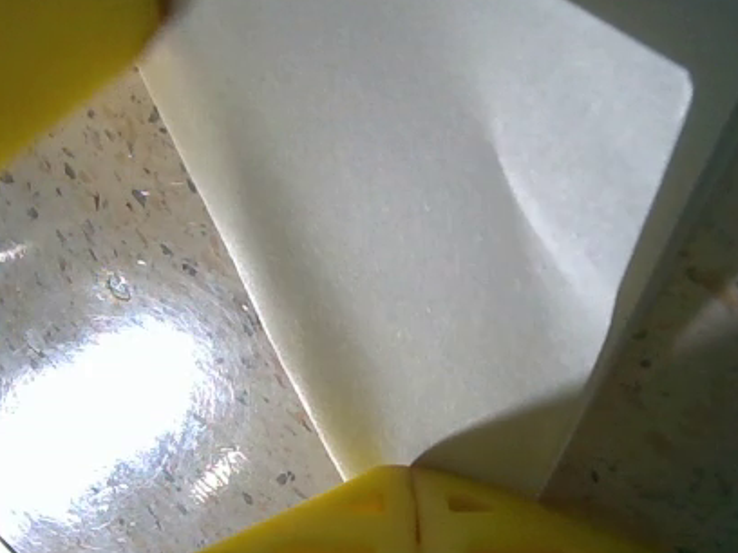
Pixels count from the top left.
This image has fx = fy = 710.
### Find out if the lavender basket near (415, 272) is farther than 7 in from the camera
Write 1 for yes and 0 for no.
Not visible.

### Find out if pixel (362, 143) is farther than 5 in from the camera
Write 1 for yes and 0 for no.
0

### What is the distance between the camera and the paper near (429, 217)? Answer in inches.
2.9 in.

